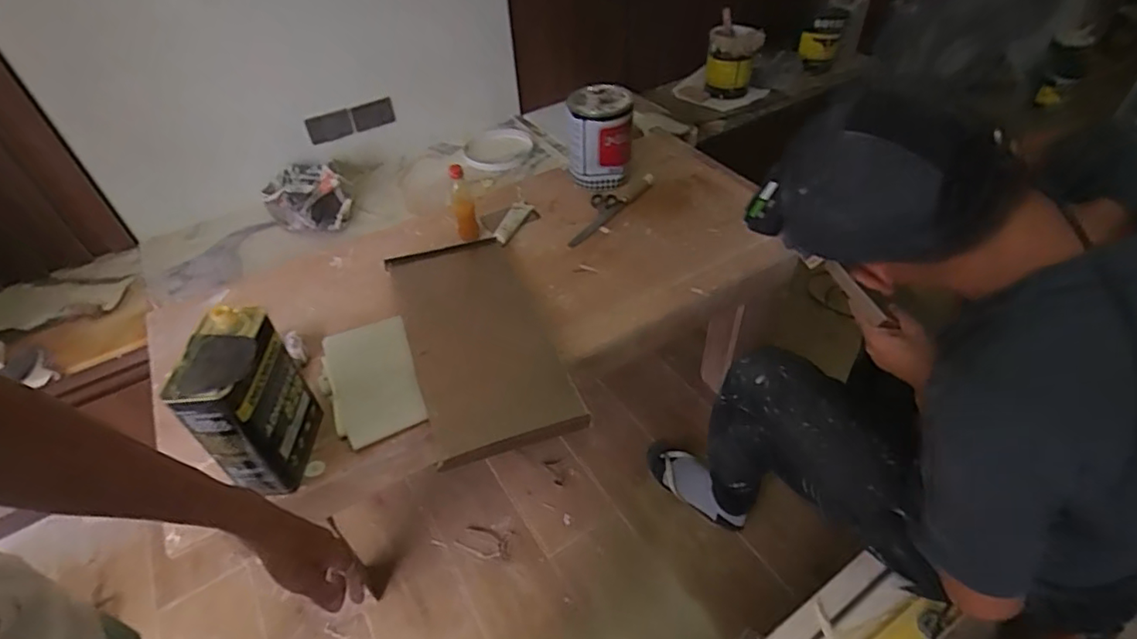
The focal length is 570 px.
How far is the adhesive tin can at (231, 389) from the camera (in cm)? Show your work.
Edge pixels: (192, 331), (307, 465)
Actual size ~ 26.2 cm
Apparent size = sqrt((307 - 192)**2 + (465 - 331)**2) = 177 px
Depth = focal length * actual size / apparent size = 570 * 26.2 / 177 = 84.4 cm
